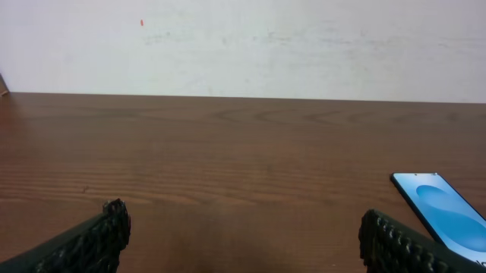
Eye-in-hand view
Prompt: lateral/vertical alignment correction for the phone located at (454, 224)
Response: Right: 0.251 metres / down: 0.149 metres.

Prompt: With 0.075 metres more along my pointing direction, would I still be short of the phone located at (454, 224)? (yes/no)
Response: Yes.

